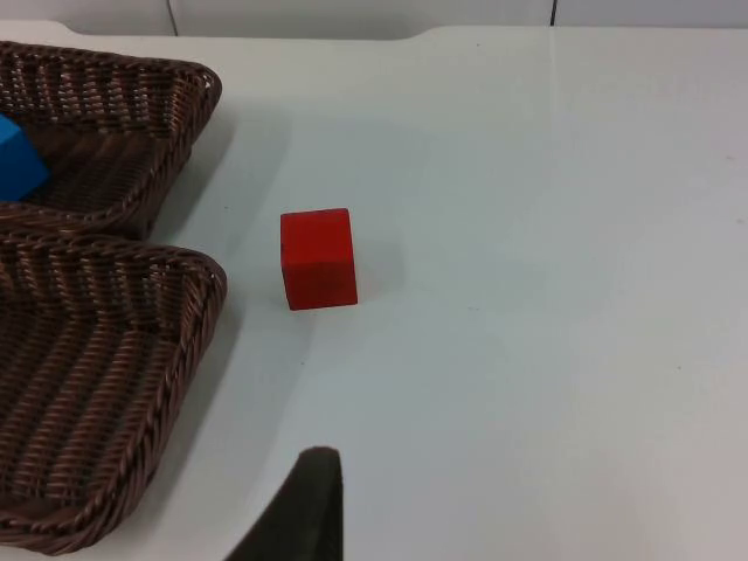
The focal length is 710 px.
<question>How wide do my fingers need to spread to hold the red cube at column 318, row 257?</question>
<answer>Approximately 48 millimeters.</answer>
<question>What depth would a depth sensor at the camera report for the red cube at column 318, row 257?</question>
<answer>Approximately 464 millimeters.</answer>
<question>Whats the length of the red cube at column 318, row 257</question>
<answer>Approximately 68 millimeters.</answer>
